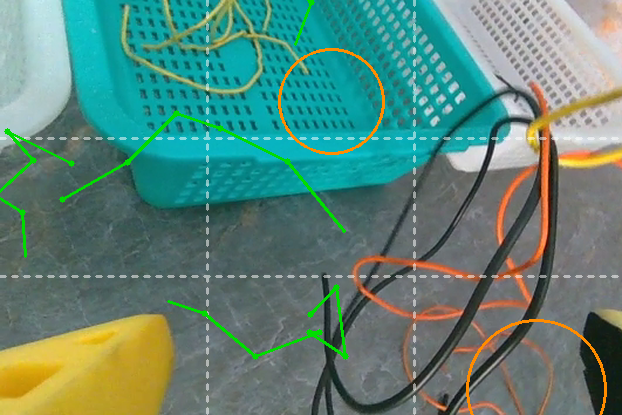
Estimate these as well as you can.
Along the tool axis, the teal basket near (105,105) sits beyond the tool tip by 4 inches.
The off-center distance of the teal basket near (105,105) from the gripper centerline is 4 inches to the left.
